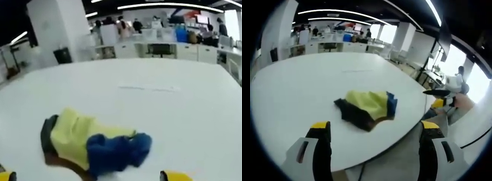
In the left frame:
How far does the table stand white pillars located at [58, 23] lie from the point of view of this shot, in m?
roughly 2.58 m
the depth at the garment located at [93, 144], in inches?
roughly 10 in
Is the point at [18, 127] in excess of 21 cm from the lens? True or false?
true
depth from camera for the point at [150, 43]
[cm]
roughly 231 cm
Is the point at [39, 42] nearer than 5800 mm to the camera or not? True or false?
true
